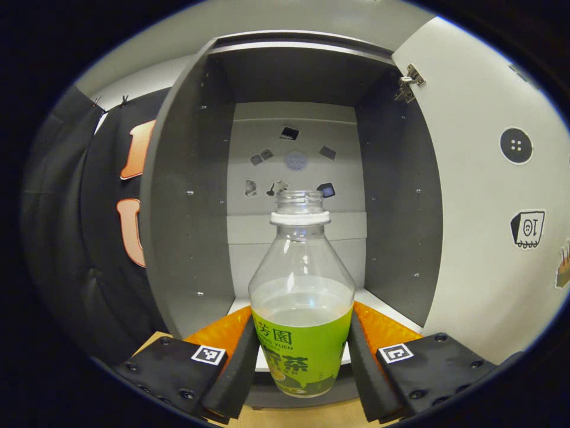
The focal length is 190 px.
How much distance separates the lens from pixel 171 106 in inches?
6.28

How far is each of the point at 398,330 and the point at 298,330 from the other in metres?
0.059

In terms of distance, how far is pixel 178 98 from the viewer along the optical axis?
16.7 centimetres

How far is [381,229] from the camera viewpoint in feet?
1.226

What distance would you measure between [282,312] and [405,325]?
306 millimetres

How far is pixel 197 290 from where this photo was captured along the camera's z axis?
0.237 m

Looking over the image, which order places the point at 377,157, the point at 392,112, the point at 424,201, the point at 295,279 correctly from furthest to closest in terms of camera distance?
the point at 377,157, the point at 392,112, the point at 424,201, the point at 295,279

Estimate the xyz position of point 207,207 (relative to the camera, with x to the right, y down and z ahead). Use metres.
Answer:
(-0.138, -0.014, 0.316)

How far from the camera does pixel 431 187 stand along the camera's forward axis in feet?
0.727

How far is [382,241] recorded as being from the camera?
369 millimetres

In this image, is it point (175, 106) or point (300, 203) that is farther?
point (175, 106)

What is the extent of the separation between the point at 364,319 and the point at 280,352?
5.9 cm

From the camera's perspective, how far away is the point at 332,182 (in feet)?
1.464

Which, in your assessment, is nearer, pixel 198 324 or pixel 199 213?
pixel 198 324

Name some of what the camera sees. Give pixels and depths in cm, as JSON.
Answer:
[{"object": "cabinet", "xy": [184, 197], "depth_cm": 23.3}, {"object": "bottle", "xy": [301, 309], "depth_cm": 8.4}]

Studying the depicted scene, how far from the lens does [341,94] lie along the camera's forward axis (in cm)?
39.1

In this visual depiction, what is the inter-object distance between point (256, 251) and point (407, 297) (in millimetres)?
341

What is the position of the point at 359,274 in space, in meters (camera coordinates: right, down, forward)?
(0.186, 0.176, 0.430)
